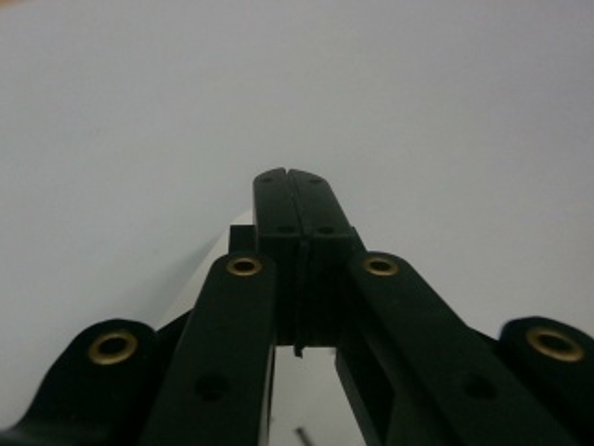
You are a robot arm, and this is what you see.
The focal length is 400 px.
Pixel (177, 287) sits 16 centimeters from the camera.
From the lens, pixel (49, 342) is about 14 centimeters away.
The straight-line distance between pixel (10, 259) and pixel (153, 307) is 6 centimeters.
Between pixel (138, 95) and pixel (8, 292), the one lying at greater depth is pixel (138, 95).
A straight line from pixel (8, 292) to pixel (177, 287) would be 7 centimeters long.
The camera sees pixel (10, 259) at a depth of 16 centimeters.
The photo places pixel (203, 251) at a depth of 17 centimeters.
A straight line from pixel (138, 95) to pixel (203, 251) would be 11 centimeters long.
